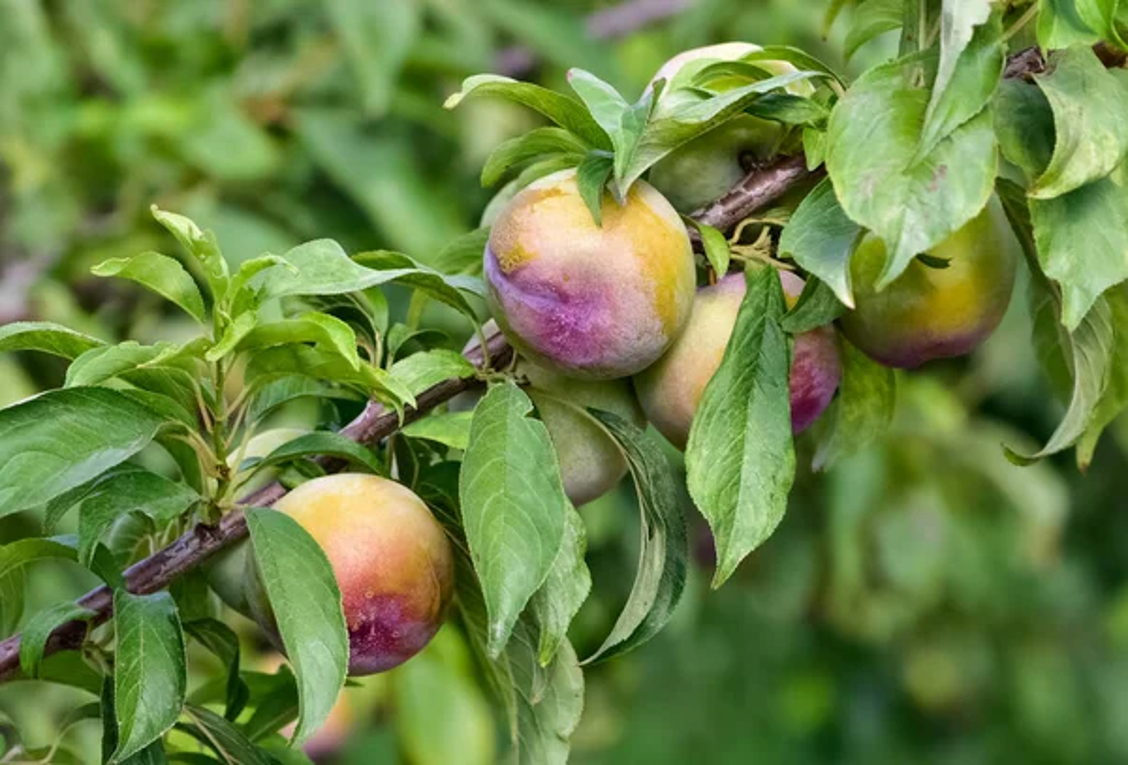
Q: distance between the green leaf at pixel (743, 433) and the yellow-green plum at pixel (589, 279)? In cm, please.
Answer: 5.0 cm
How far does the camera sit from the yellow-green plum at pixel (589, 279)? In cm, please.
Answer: 56.8 cm
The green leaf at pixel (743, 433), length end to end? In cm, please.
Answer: 7.2 cm
